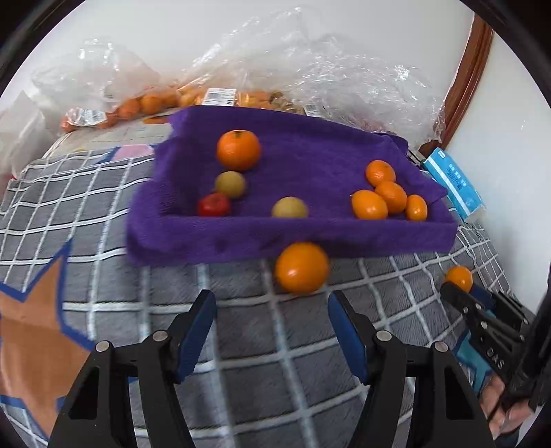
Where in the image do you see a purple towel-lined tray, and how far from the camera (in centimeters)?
[214, 237], 11.9 centimeters

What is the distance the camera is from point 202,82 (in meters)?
0.27

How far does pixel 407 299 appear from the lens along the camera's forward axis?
0.507 ft

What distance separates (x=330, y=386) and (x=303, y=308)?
0.06 metres

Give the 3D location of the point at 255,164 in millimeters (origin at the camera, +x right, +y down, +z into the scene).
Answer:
(-17, -78, 211)

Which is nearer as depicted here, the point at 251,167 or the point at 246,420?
the point at 246,420

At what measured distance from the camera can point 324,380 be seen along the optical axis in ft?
0.34

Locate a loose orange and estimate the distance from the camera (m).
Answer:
[301, 267], 0.123 m

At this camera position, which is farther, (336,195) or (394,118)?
(394,118)

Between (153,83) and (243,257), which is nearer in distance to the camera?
(243,257)

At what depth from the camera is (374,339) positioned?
0.225ft

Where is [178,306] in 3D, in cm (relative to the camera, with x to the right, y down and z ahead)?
(-5.7, 4.1, 11.5)

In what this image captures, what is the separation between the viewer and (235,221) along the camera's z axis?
4.65 inches

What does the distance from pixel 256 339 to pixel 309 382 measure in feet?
0.13

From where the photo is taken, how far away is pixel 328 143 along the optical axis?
11.19 inches

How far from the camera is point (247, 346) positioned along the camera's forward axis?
110mm

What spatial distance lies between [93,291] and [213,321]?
8.6 centimetres

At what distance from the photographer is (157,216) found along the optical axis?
10.5 centimetres

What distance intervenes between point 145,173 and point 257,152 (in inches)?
4.33
